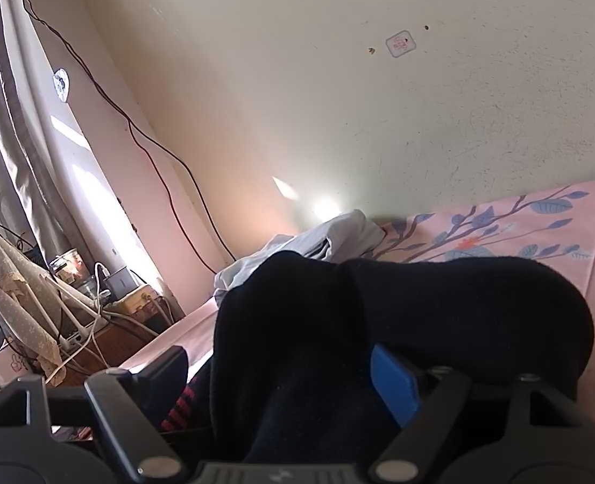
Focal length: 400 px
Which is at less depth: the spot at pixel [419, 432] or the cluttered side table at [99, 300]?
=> The spot at pixel [419, 432] is closest.
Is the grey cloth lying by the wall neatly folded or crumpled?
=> The grey cloth is crumpled in a loose heap.
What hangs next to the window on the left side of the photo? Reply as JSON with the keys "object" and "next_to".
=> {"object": "grey curtain", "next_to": "window"}
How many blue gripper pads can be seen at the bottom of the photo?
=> One
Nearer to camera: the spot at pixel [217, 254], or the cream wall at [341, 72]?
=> The cream wall at [341, 72], it seems.
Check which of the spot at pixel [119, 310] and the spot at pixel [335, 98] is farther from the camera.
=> Probably the spot at pixel [119, 310].
